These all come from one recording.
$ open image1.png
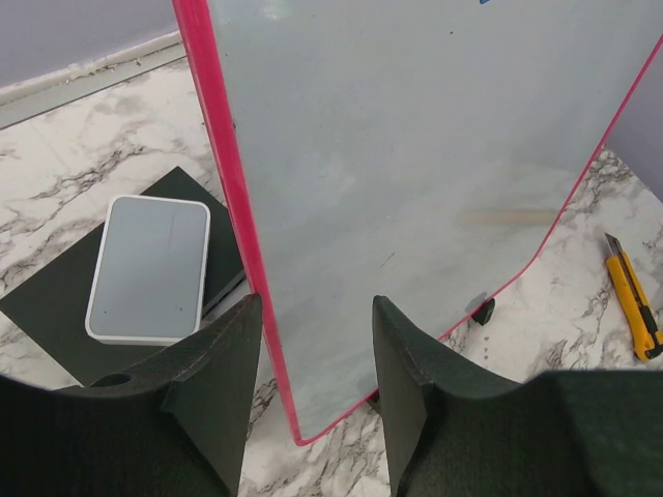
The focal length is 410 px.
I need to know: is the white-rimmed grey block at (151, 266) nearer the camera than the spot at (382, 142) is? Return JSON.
{"answer": false}

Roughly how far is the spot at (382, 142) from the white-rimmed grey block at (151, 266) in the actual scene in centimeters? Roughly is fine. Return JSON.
{"answer_cm": 21}

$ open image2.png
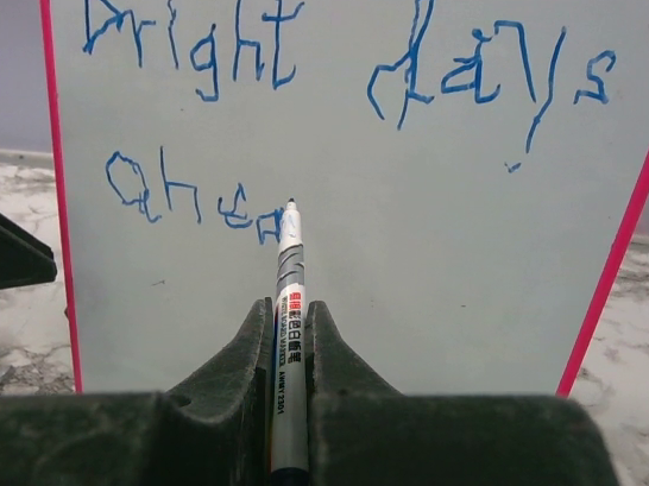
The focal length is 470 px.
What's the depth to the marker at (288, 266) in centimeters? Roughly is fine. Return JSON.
{"answer_cm": 16}

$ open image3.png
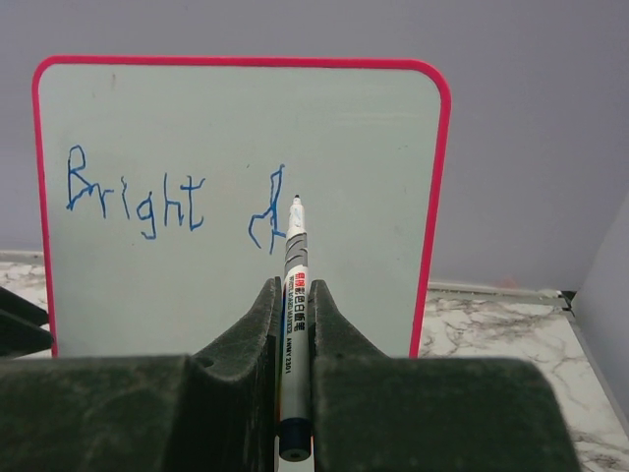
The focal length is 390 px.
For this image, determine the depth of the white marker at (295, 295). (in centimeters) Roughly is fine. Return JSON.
{"answer_cm": 14}

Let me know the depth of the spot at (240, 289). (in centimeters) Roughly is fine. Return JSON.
{"answer_cm": 27}

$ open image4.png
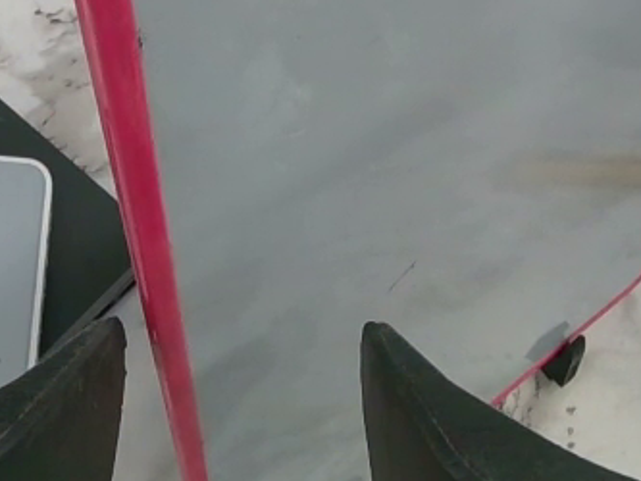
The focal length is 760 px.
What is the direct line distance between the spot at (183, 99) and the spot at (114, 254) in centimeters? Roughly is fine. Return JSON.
{"answer_cm": 22}

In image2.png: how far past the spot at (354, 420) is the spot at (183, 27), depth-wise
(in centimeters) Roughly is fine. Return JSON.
{"answer_cm": 19}

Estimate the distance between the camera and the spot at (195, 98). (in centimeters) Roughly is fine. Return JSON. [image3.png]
{"answer_cm": 26}

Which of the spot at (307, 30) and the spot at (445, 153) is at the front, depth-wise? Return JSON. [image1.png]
{"answer": "spot at (307, 30)"}

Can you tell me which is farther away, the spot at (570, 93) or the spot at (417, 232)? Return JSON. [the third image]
{"answer": "spot at (570, 93)"}

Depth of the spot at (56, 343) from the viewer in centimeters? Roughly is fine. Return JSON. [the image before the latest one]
{"answer_cm": 32}

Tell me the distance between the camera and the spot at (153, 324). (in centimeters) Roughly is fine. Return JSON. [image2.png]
{"answer_cm": 29}

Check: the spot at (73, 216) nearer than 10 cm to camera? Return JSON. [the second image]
{"answer": false}

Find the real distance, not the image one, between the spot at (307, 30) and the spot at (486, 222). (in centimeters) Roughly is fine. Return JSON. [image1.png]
{"answer_cm": 19}

